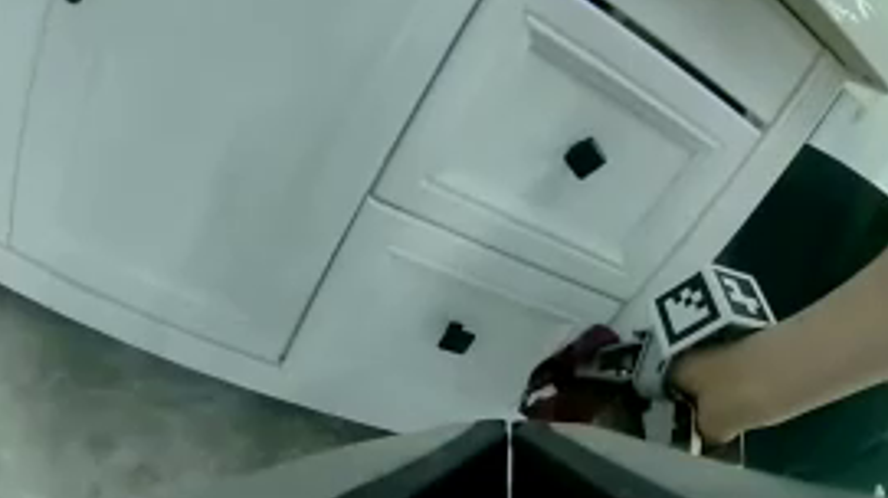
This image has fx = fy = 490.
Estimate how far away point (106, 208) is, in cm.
35.6
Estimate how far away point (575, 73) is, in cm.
38.0
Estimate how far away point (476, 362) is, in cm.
50.3
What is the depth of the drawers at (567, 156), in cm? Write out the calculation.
True span ≈ 21.4 cm
Endpoints: (511, 252), (638, 38)
Span in the image = sqrt((638 - 511)^2 + (252 - 38)^2) = 249 px
Depth = focal length * true span / span in the image = 490 * 21.4 / 249 = 42.1 cm
